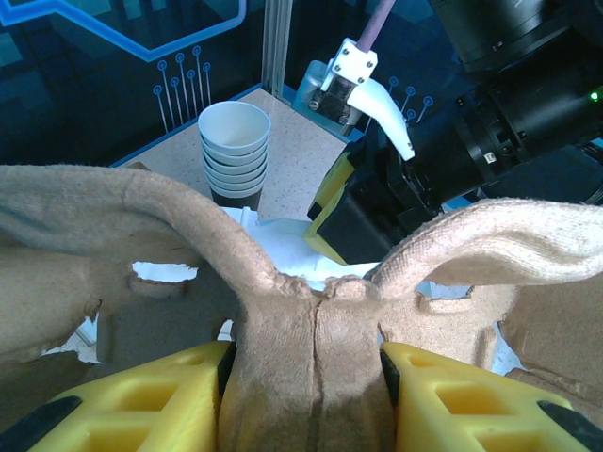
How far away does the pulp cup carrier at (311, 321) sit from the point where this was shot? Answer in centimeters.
6.9 centimeters.

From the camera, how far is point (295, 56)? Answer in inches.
30.8 inches.

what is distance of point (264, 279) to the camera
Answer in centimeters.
6.9 centimeters.

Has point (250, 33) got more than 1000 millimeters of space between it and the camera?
No.

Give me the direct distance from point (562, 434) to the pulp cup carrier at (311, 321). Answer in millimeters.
42 millimeters.

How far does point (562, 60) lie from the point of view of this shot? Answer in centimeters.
18.5 centimeters.

